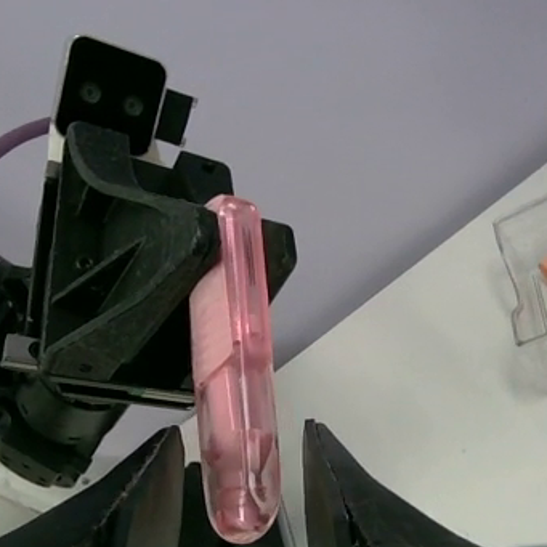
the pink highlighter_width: 19 millimetres
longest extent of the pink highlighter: 84 millimetres
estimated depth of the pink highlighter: 147 millimetres
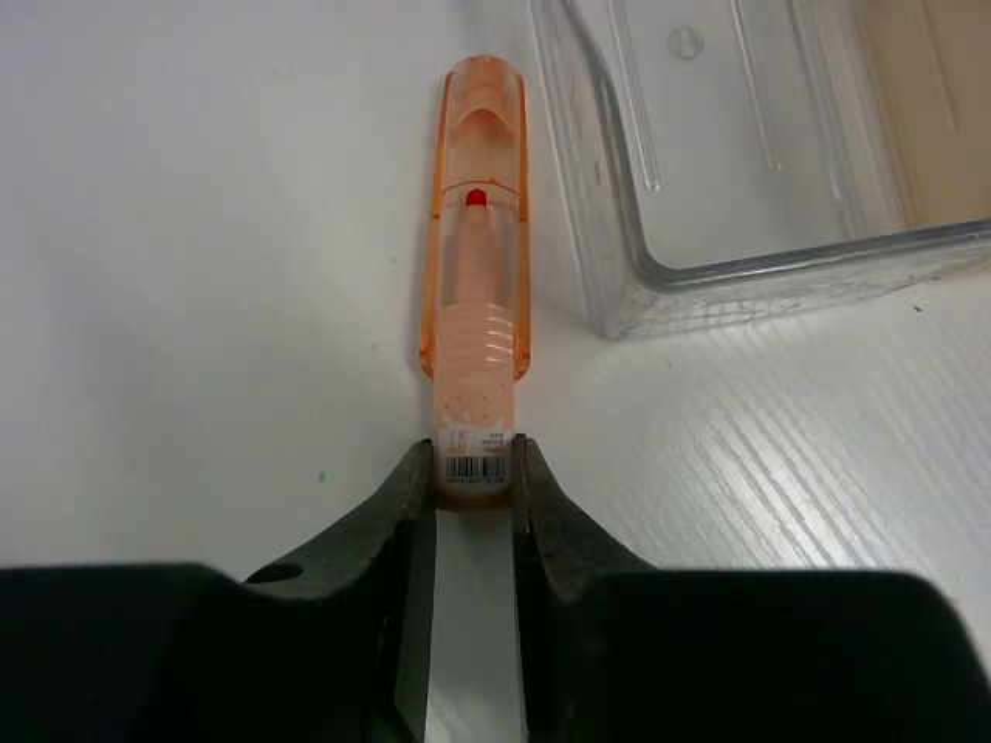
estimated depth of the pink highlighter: 137 millimetres
